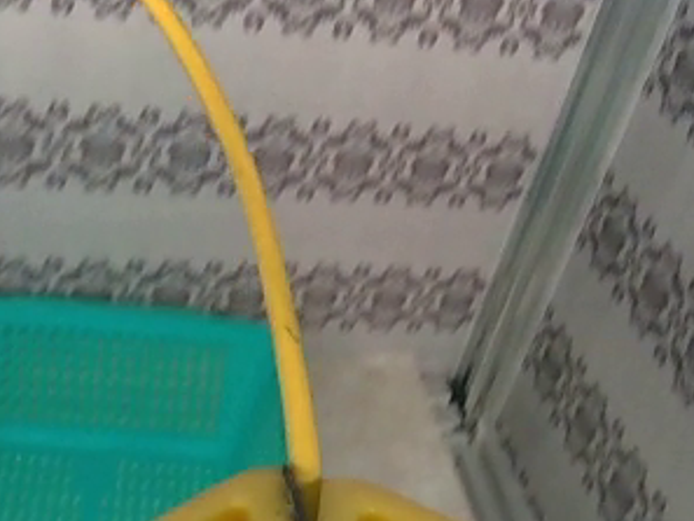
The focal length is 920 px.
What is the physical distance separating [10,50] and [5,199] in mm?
117

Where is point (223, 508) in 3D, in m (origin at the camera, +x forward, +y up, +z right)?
(0.085, -0.022, -0.011)

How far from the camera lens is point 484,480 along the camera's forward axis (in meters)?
0.78

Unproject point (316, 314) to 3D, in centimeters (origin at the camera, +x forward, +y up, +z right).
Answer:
(76.3, -4.3, -2.6)

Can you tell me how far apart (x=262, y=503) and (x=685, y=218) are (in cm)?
55.2

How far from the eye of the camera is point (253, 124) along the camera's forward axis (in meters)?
0.63

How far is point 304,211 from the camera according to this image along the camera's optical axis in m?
0.69

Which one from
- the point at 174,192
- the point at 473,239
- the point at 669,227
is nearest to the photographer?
the point at 669,227

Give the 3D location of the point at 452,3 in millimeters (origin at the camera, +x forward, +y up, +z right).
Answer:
(599, 170, 69)

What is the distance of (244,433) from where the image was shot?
67.3 centimetres

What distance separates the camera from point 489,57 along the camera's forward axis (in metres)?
0.63

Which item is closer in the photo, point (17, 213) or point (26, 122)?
point (26, 122)

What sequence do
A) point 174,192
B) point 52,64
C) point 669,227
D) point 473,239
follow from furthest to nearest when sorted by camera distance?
point 473,239
point 174,192
point 669,227
point 52,64

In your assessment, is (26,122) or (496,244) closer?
(26,122)

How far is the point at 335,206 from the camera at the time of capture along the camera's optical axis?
69.3 centimetres

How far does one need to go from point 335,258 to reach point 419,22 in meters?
0.21

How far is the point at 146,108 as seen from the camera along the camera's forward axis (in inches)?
23.78

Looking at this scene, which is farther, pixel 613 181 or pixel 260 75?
pixel 613 181

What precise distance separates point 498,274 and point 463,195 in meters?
0.09

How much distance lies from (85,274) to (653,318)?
1.325ft

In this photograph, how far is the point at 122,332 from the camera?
638 mm

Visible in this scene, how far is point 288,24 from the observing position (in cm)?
58.6

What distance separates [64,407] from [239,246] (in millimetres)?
172
